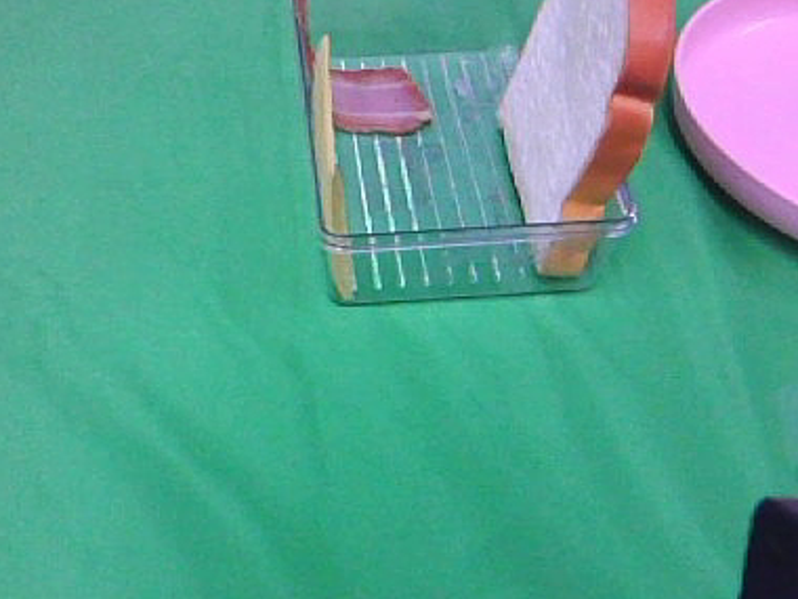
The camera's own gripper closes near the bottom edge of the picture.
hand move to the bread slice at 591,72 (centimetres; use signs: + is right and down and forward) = (11.2, -1.1, 32.0)
